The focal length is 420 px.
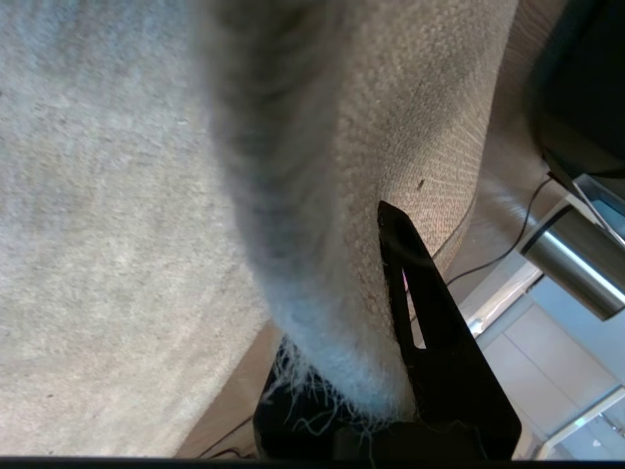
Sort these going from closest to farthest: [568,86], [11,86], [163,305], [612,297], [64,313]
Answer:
[11,86]
[64,313]
[163,305]
[568,86]
[612,297]

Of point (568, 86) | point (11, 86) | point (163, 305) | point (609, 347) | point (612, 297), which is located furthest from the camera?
point (609, 347)

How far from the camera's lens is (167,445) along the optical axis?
1.971 feet

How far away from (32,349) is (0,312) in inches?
2.01

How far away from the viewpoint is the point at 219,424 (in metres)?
0.69

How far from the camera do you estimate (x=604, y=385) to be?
2.15m

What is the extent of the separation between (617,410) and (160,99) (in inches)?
108.35

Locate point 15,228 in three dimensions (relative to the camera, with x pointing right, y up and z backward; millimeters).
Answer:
(-152, 3, -218)

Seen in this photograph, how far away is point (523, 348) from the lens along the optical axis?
233.9 cm

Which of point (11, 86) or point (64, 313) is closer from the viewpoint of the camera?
point (11, 86)

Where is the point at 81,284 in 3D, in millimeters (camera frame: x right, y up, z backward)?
(-149, -33, -275)

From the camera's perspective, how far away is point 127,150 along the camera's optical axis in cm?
22.5

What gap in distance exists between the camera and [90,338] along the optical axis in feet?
1.05

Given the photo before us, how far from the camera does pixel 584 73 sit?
16.45 inches

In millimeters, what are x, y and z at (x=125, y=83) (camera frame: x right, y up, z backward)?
(-87, 70, -199)

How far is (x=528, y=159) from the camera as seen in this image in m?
0.69

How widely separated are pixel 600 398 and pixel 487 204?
208.4cm

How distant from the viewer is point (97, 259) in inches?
10.53

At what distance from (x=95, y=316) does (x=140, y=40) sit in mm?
203

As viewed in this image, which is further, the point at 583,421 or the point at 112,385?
the point at 583,421

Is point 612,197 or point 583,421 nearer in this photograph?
point 612,197

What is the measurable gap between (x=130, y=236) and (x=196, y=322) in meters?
0.16

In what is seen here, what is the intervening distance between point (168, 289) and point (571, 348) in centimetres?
252.7
